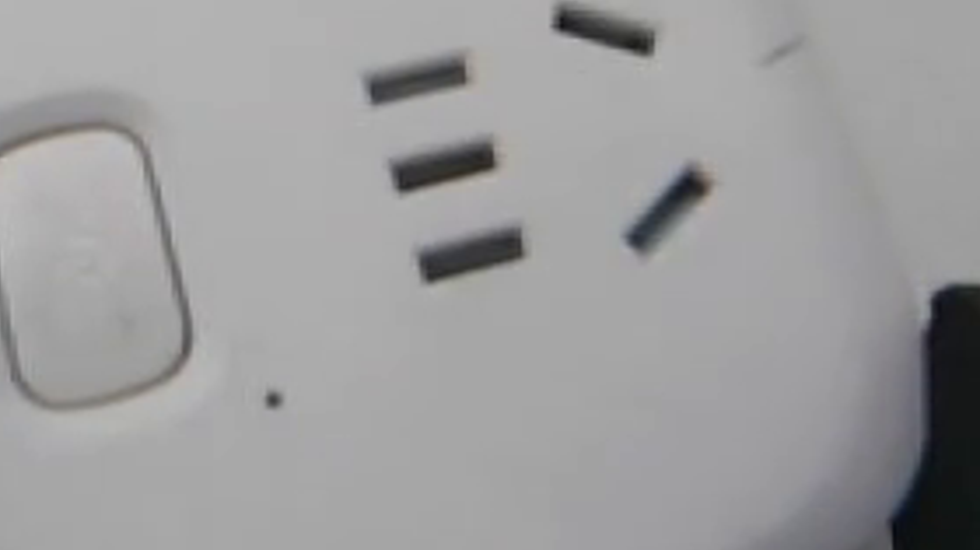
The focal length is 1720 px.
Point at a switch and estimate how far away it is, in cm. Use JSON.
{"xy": [75, 222], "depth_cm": 10.0}
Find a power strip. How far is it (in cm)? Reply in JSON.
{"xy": [376, 313], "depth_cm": 9.9}
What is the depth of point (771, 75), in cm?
10.8
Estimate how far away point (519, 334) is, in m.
0.100
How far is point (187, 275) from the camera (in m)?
0.099
